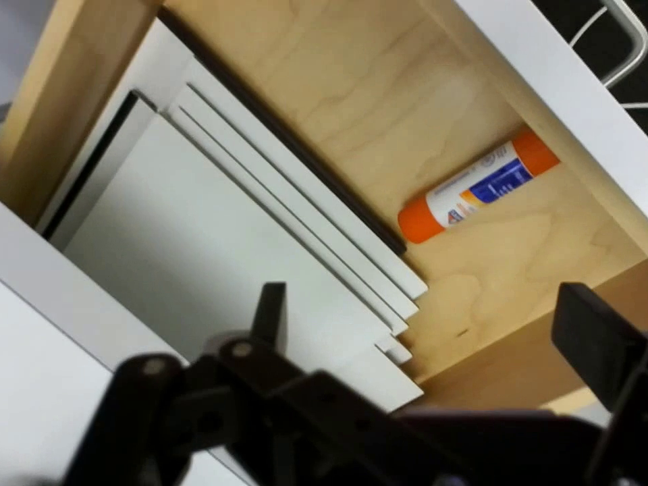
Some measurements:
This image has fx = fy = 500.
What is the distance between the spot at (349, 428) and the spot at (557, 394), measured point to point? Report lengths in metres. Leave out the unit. 0.239
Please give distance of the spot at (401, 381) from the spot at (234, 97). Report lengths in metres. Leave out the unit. 0.252
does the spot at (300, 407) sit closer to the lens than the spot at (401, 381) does Yes
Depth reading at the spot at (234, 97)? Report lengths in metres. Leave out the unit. 0.318
